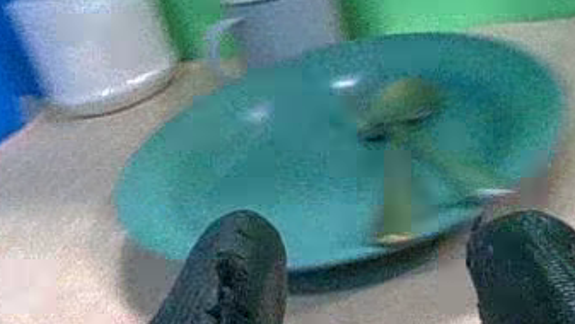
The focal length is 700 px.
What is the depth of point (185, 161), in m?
0.397
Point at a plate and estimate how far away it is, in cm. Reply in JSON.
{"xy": [270, 144], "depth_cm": 42.1}
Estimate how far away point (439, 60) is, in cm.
41.7
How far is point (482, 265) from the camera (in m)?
0.099
